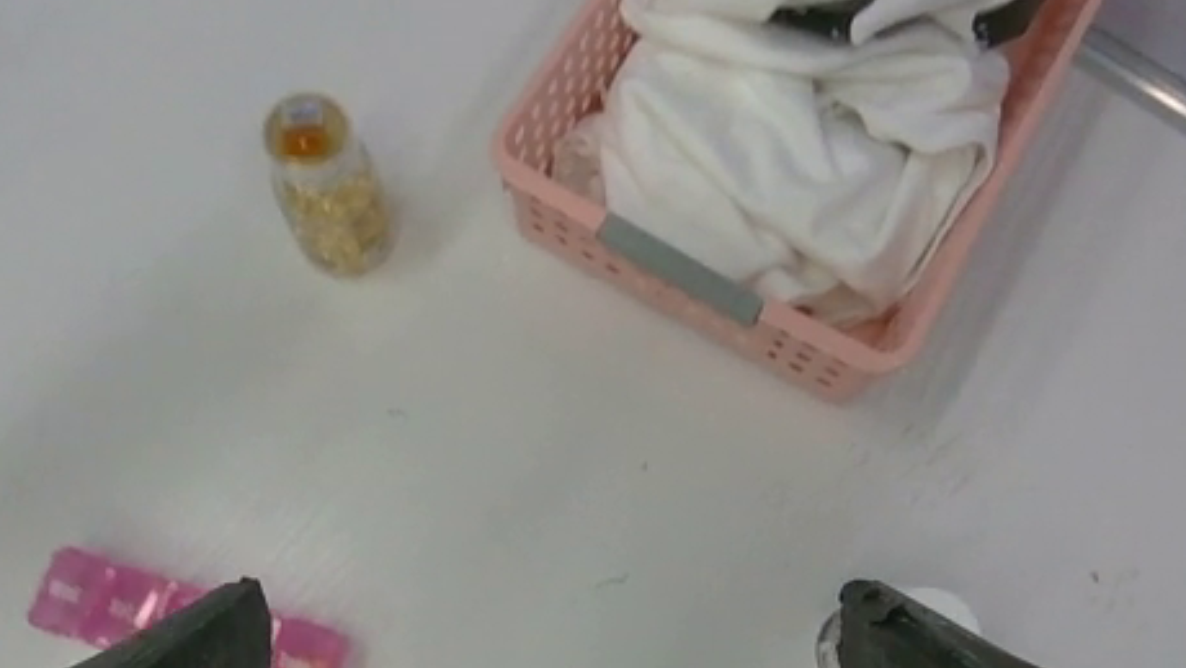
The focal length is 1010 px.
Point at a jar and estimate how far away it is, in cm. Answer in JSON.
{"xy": [326, 186], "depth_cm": 44.6}
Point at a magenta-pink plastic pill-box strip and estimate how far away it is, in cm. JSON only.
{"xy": [96, 599], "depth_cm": 45.5}
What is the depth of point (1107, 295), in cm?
52.2
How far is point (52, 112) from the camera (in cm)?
54.3
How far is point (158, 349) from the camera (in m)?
0.510
